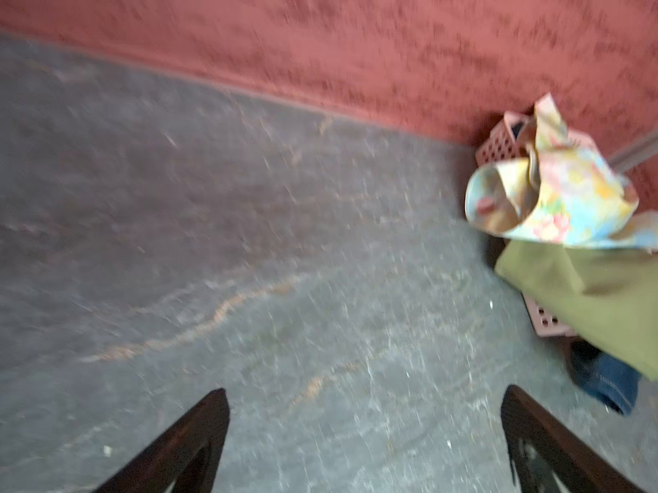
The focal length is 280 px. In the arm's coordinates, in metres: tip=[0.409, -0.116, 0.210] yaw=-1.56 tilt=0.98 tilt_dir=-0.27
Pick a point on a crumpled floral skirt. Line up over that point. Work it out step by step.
Crumpled floral skirt: pixel (571, 205)
Spot straight below the gripper: (280, 397)
Offset right in the picture ≈ 0.312 m
Offset up in the picture ≈ 0.198 m
Picture right, in the arm's axes = (cos(yaw), sin(yaw)) = (cos(-1.56), sin(-1.56)) = (0.011, -1.000)
Picture up, in the arm's axes = (-sin(yaw), cos(yaw)) = (1.000, 0.011)
Move = offset right · picture right + offset up · picture up = 0.312 · (0.011, -1.000) + 0.198 · (1.000, 0.011) = (0.201, -0.310) m
Goal = tip + move = (0.409, -0.116) + (0.201, -0.310) = (0.610, -0.426) m
Distance to move = √(0.201² + (-0.310)²) = 0.369 m
Lined up before moving (within 0.02 m)? 0.369 ≥ 0.02, so no
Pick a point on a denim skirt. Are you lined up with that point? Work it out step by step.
Denim skirt: pixel (605, 379)
Spot straight below the gripper: (280, 397)
Offset right in the picture ≈ 0.368 m
Offset up in the picture ≈ 0.014 m
Picture right, in the arm's axes = (cos(yaw), sin(yaw)) = (cos(-1.56), sin(-1.56)) = (0.011, -1.000)
Picture up, in the arm's axes = (-sin(yaw), cos(yaw)) = (1.000, 0.011)
Move = offset right · picture right + offset up · picture up = 0.368 · (0.011, -1.000) + 0.014 · (1.000, 0.011) = (0.018, -0.368) m
Goal = tip + move = (0.409, -0.116) + (0.018, -0.368) = (0.427, -0.484) m
Distance to move = √(0.018² + (-0.368)²) = 0.368 m
Lined up (within 0.02 m)? 0.368 ≥ 0.02, so no
